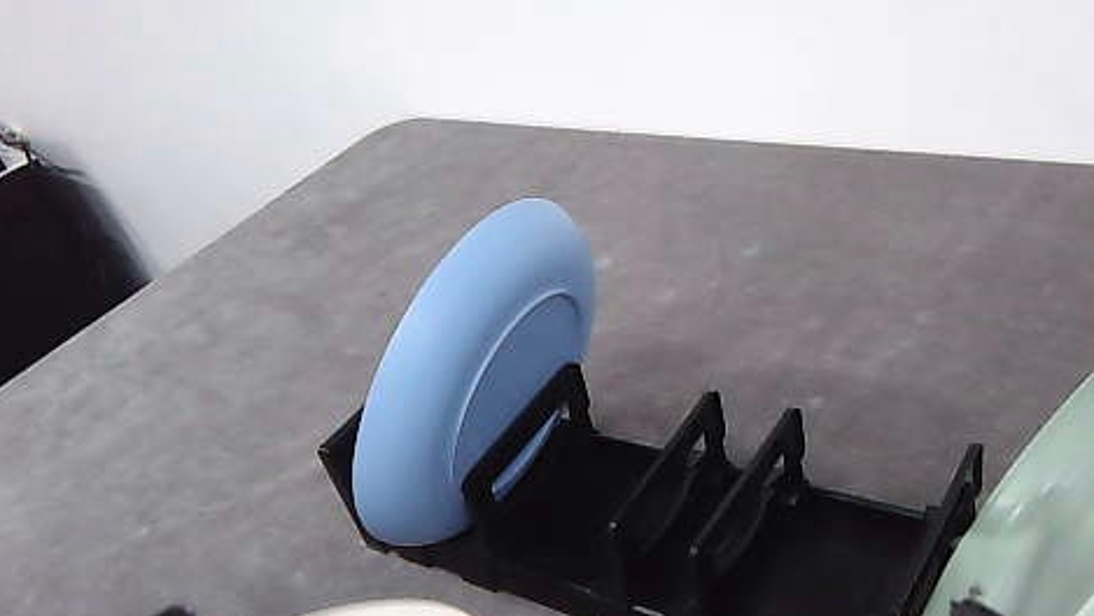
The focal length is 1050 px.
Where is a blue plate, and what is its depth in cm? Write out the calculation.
Location: (498, 318)
Edges: (364, 523), (570, 222)
Apparent size = sqrt((570 - 364)^2 + (523 - 222)^2) = 365 px
True size: about 18.3 cm
Depth = focal length * true size / apparent size = 1050 * 18.3 / 365 = 52.6 cm
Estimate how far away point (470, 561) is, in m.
0.575
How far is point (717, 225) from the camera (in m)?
0.816
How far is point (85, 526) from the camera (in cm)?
72.3
